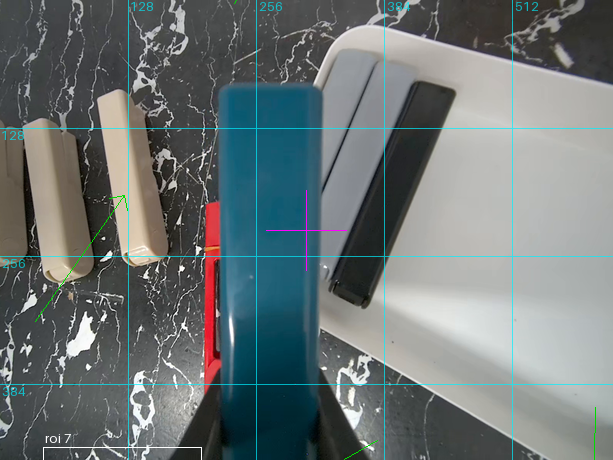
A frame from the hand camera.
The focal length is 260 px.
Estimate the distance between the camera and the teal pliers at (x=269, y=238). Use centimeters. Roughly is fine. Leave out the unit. 6
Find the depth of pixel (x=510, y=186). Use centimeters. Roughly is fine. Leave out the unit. 20
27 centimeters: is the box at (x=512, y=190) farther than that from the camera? Nope.
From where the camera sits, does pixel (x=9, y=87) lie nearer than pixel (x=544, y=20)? Nope.
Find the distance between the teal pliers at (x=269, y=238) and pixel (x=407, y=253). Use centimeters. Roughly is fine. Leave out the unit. 16
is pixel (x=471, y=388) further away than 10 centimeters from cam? Yep.
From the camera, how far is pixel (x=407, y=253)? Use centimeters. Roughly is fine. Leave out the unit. 20
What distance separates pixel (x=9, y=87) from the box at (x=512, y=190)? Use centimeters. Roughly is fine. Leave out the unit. 52
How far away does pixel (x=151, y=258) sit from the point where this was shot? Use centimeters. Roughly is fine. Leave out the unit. 20
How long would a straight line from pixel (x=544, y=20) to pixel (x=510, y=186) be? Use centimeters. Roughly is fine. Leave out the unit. 12
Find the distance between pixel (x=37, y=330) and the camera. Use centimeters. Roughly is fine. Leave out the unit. 22
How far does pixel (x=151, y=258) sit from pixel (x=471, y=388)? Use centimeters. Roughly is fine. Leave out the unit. 25
